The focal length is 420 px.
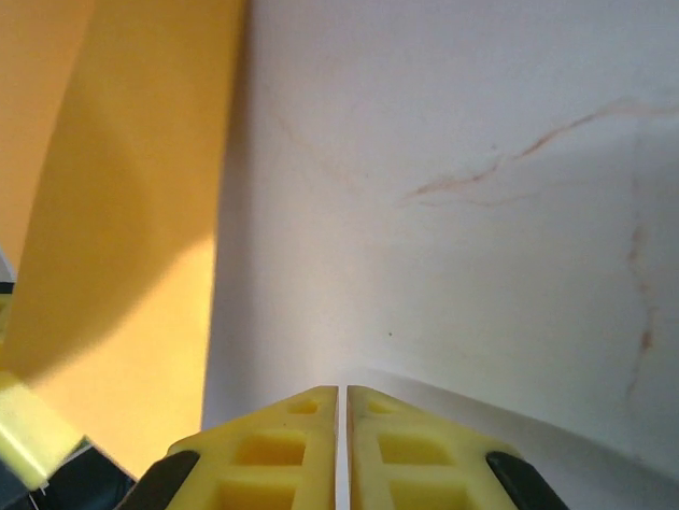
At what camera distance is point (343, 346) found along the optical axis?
0.117m

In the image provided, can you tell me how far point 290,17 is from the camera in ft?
0.286

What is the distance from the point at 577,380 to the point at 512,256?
25mm

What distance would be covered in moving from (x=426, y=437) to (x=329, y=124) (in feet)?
0.211

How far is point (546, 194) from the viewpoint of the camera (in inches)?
2.62

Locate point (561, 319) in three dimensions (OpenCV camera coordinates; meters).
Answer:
(0.038, 0.011, 0.073)

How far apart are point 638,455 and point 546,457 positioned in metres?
0.017

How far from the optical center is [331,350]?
12.1 cm

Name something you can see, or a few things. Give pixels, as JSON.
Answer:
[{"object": "paper", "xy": [113, 212]}]

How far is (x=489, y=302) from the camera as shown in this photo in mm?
81

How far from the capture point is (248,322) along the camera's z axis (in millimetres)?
149

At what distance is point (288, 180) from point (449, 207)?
44 millimetres

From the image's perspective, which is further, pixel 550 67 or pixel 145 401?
pixel 145 401

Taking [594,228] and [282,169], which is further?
[282,169]

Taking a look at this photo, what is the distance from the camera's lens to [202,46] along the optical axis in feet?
0.319

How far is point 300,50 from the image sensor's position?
0.088 meters

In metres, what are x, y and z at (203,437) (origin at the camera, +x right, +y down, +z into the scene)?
(-0.022, 0.030, 0.068)
